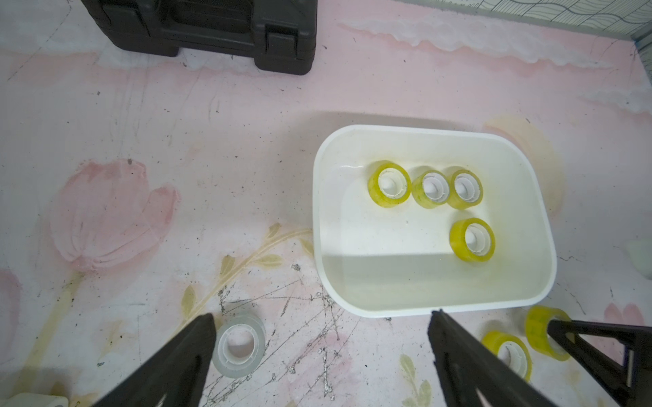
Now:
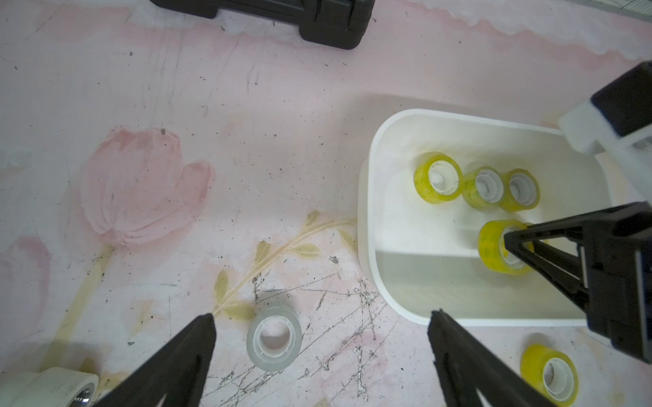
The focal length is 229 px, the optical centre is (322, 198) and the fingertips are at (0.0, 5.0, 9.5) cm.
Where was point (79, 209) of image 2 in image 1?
[49, 240]
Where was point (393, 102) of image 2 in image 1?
[345, 118]
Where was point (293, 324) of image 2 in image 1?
[256, 331]
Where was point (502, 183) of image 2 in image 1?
[447, 184]
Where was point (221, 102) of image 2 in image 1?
[185, 130]
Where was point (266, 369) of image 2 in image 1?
[233, 376]
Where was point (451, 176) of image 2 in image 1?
[400, 181]
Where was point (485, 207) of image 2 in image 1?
[434, 206]
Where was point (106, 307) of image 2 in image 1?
[75, 331]
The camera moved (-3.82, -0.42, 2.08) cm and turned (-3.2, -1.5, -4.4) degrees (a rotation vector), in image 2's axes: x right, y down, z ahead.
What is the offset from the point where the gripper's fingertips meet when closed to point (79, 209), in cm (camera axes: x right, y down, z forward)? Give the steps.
In image 1: (49, 240)
Lens distortion: small
Corrected for the turn = (49, 240) rotated by (3.2, 1.5, 4.4) degrees = (63, 206)
Disparity in x = 63 - 79 = -16 px
Pixels from centre = 63 - 322 = -259 px
Depth = (focal length · move right - pixels from centre · move ahead) / disparity = (229 · (-3.82) - (-259) · 2.08) / (-16) = (-874.78 - (-538.72)) / (-16) = -336.06 / (-16) = 21.0 cm
Right of the camera = (x - centre x) · depth / focal length = (79 - 322) · 21.0 / 229 = -22.3 cm
Down from the camera = (y - centre y) · depth / focal length = (209 - 198) · 21.0 / 229 = 1.0 cm
From the fingertips = (right, down, depth) - fingertips = (-22.3, 1.0, 21.0) - (0.0, 5.0, 9.5) = (-22.3, -4.0, 11.5) cm
Between the fingers? no
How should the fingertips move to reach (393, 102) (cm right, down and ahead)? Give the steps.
In image 1: (345, 118)
Lens distortion: small
Corrected for the turn = (345, 118) rotated by (3.2, 1.5, 4.4) degrees = (358, 105)
Disparity in x = 358 - 393 = -35 px
Pixels from centre = 358 - 322 = 36 px
Depth = (focal length · move right - pixels from centre · move ahead) / disparity = (229 · (-3.82) - 36 · 2.08) / (-35) = (-874.78 - 74.88) / (-35) = -949.66 / (-35) = 27.1 cm
Right of the camera ≈ 8.4 cm
Down from the camera ≈ -10.6 cm
From the fingertips = (right, down, depth) - fingertips = (8.4, -10.6, 27.1) - (0.0, 5.0, 9.5) = (8.4, -15.6, 17.6) cm
Between the fingers? no
